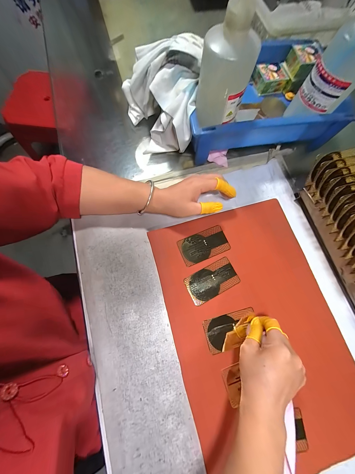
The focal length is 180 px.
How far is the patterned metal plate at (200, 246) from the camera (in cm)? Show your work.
Endpoints: (181, 256), (225, 236)
Actual size ≈ 8.5 cm
Size in the image = √((225 - 181)² + (256 - 236)²) = 48 px
Distance from the camera = focal length × actual size / size in the image = 180 × 8.5 / 48 = 31.9 cm
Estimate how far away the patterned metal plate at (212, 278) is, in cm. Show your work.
Endpoints: (189, 294), (233, 268)
Actual size ≈ 8.5 cm
Size in the image = √((233 - 189)² + (294 - 268)²) = 51 px
Distance from the camera = focal length × actual size / size in the image = 180 × 8.5 / 51 = 30.0 cm
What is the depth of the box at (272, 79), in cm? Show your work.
Endpoints: (251, 79), (289, 79)
Actual size ≈ 8.1 cm
Size in the image = 289 - 251 = 38 px
Distance from the camera = focal length × actual size / size in the image = 180 × 8.1 / 38 = 38.4 cm
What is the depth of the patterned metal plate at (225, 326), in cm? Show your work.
Endpoints: (203, 327), (254, 312)
Actual size ≈ 8.3 cm
Size in the image = √((254 - 203)² + (327 - 312)²) = 53 px
Distance from the camera = focal length × actual size / size in the image = 180 × 8.3 / 53 = 28.2 cm
